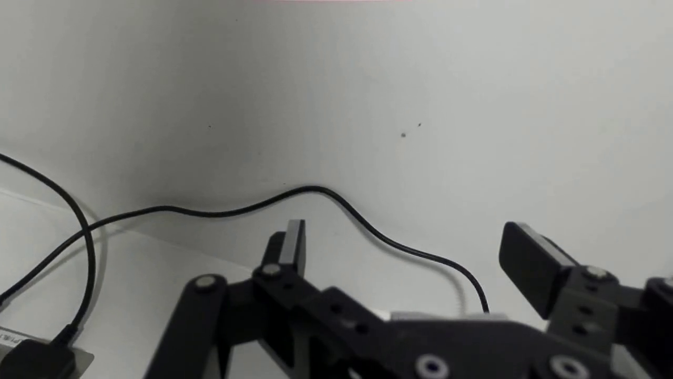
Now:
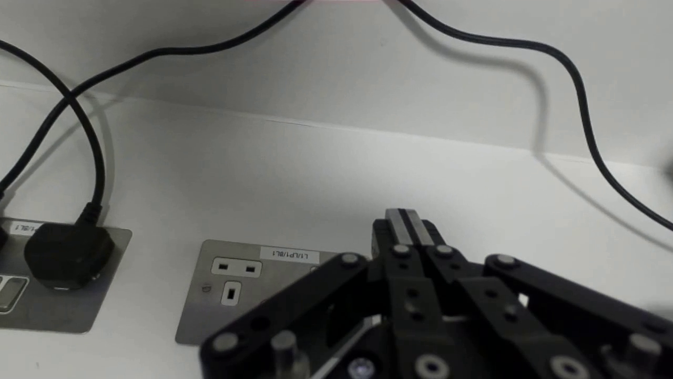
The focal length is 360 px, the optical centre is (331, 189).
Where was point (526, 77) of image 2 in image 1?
[445, 278]
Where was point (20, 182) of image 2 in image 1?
[19, 294]
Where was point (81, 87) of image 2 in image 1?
[98, 223]
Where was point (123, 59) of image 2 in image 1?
[139, 205]
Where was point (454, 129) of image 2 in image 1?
[390, 306]
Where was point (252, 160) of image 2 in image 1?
hidden
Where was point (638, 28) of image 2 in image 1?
hidden
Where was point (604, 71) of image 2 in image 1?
[504, 286]
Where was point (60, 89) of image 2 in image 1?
[80, 221]
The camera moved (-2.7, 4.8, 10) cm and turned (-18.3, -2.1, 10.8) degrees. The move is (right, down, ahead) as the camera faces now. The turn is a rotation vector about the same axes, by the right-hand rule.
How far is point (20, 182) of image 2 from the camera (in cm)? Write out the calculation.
Match in image 1: (19, 294)
Lens distortion: small
Without the rotation = (19, 294) rotated by (18.3, 2.1, -10.8) degrees = (72, 225)
Parallax in x = 72 - 20 = 52 px
Pixels from centre = 72 - 331 = -259 px
Depth = (focal length * move right - pixels from centre * move ahead) / parallax = (360 * (-2.7) - (-259) * 10) / 52 = (-972 - (-2590)) / 52 = 1618 / 52 = 31.1 cm
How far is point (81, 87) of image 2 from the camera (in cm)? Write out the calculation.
Match in image 1: (98, 223)
Lens distortion: small
Without the rotation = (98, 223) rotated by (18.3, 2.1, -10.8) degrees = (115, 149)
Parallax in y = 149 - 87 = 62 px
Pixels from centre = 149 - 189 = -40 px
Depth = (focal length * move down - pixels from centre * move ahead) / parallax = (360 * 4.8 - (-40) * 10) / 62 = (1728 - (-400)) / 62 = 2128 / 62 = 34.3 cm
